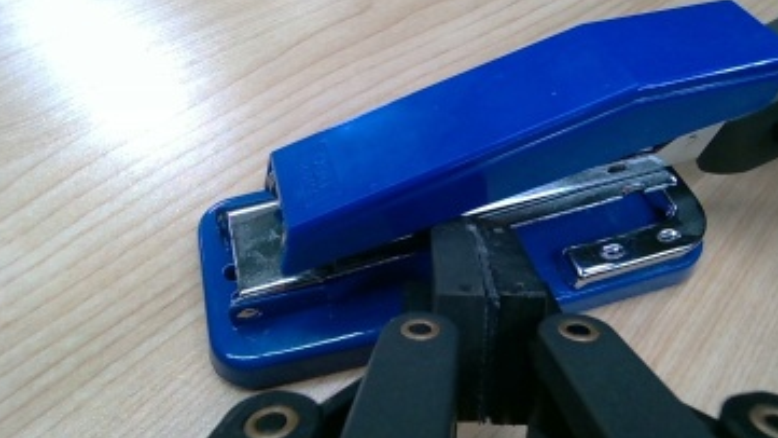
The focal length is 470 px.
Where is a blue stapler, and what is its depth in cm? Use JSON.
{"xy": [529, 149], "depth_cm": 8.8}
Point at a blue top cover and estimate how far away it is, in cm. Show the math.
Position in the image: (638, 78)
Edge pixels: (283, 205), (770, 31)
Span in pixels = √((770 - 283)² + (205 - 31)²) = 517 px
Actual span ≈ 10.6 cm
Distance = focal length · actual span / span in pixels = 470 · 10.6 / 517 = 9.6 cm
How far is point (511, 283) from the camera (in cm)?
6.5
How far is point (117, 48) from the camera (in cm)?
16.8
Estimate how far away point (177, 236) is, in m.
0.126
